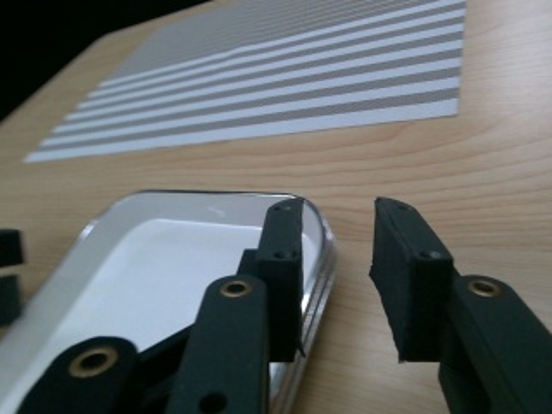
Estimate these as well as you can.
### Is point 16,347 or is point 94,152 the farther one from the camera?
point 94,152

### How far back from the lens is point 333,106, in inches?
10.1

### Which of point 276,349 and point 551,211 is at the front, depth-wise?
point 276,349

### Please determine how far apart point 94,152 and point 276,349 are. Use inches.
13.9

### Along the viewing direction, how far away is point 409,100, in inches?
8.9

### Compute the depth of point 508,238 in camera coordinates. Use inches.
5.7

